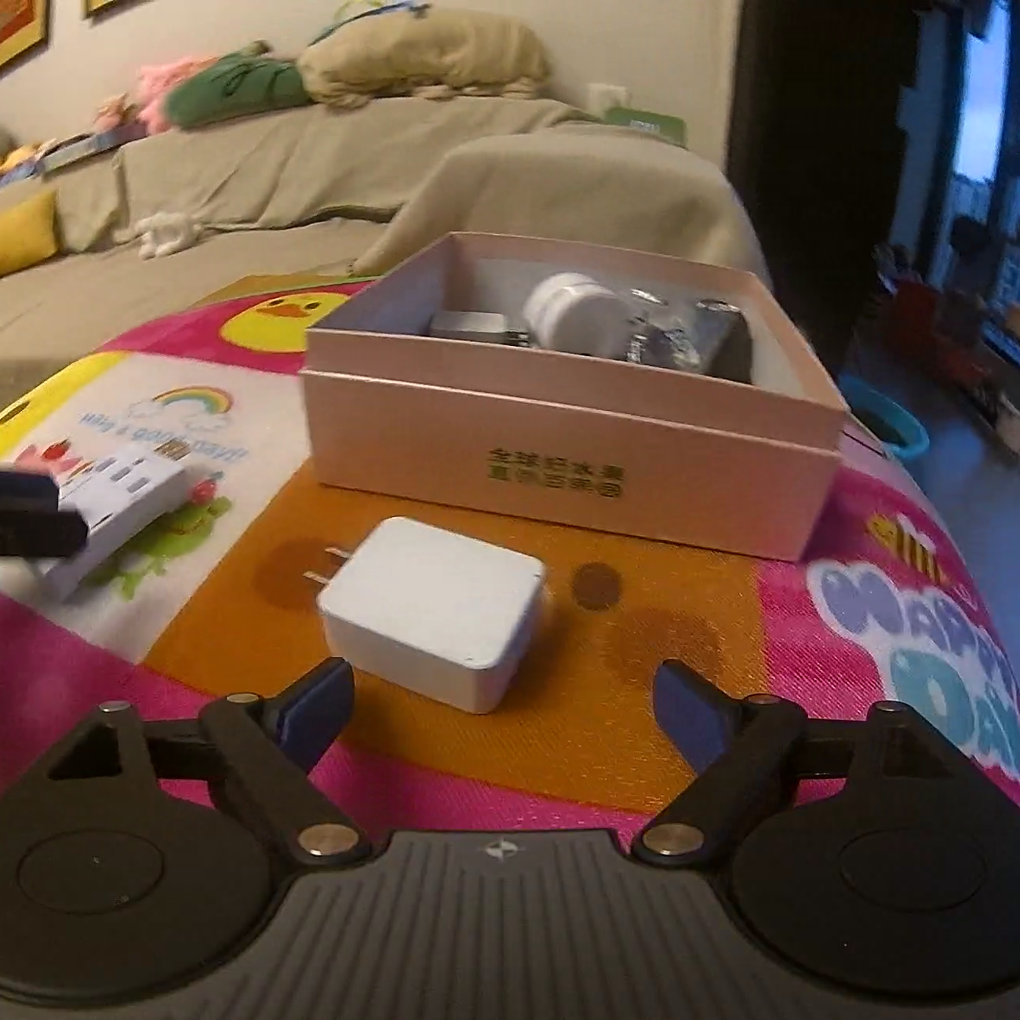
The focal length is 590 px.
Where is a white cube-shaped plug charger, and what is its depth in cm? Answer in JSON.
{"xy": [435, 617], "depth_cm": 15.4}
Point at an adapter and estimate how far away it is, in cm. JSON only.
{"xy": [125, 503], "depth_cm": 19.3}
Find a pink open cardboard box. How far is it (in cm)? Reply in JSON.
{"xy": [572, 479], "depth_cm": 20.6}
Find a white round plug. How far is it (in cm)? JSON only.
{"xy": [572, 315], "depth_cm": 28.8}
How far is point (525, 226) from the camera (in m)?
0.451
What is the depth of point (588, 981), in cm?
3.7
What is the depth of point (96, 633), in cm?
16.6
